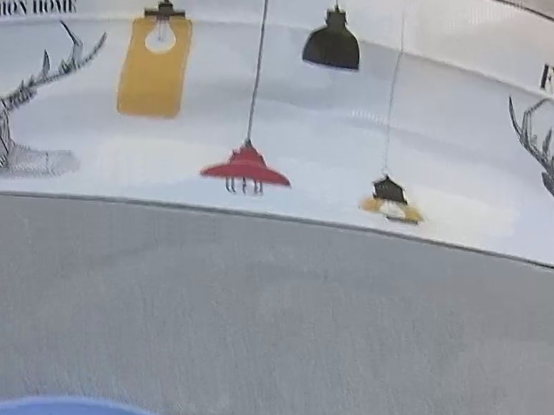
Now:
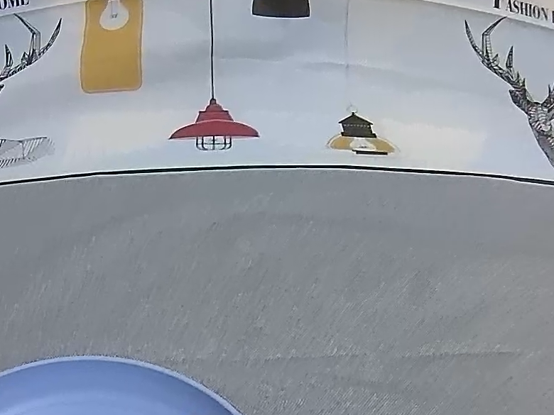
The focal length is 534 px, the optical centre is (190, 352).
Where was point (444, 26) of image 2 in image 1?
[489, 100]
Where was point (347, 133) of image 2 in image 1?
[379, 195]
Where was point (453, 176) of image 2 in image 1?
[479, 255]
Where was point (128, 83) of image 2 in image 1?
[166, 110]
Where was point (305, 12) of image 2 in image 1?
[354, 65]
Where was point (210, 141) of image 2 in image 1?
[241, 184]
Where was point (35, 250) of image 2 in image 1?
[49, 271]
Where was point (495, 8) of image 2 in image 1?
[541, 89]
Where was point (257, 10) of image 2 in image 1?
[307, 56]
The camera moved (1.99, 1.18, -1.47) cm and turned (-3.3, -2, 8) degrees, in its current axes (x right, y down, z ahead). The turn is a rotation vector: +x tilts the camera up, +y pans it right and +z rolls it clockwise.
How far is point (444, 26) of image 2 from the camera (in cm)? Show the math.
In image 1: (489, 100)
Lens distortion: too large to triangulate
Depth by eye ≈ 43.6 cm
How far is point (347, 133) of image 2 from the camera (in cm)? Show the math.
In image 1: (379, 195)
Lens distortion: too large to triangulate
Depth by eye ≈ 46.5 cm
